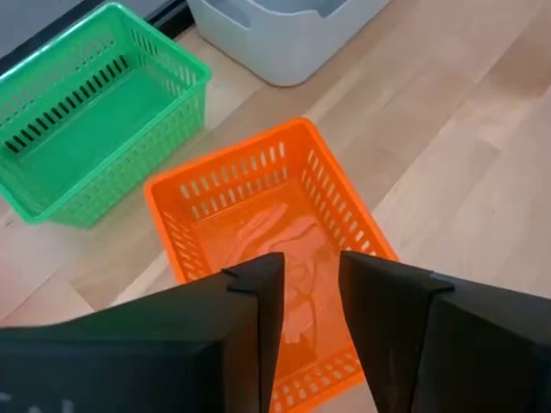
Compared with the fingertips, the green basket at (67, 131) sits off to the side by 18.2 centimeters left.
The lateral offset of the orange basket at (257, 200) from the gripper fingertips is 2.4 centimeters left.
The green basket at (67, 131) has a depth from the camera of 30.4 centimeters.
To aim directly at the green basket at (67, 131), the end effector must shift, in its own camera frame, up.
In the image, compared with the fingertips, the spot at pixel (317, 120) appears higher.
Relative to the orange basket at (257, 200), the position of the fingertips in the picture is lower.
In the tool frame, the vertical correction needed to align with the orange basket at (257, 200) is 3.2 centimeters down.
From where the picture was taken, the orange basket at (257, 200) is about 27.7 centimeters away.
